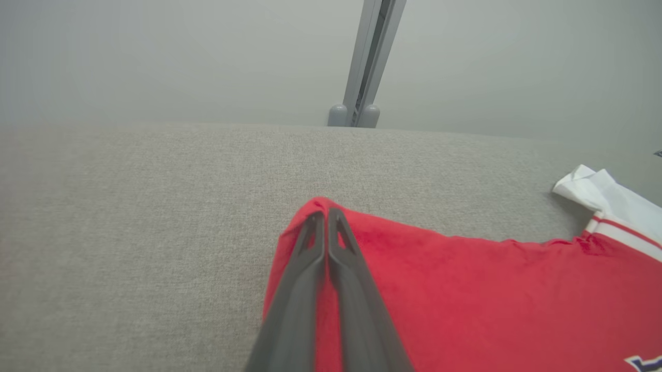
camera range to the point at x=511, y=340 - 14.2 centimeters
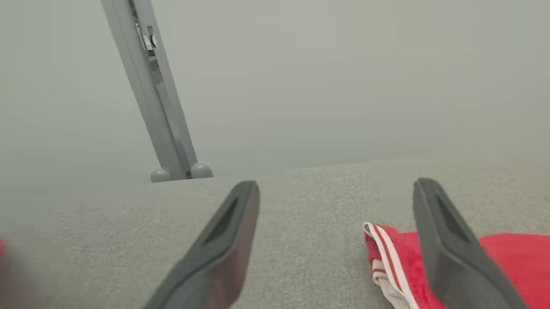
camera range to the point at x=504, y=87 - 62.7 centimeters
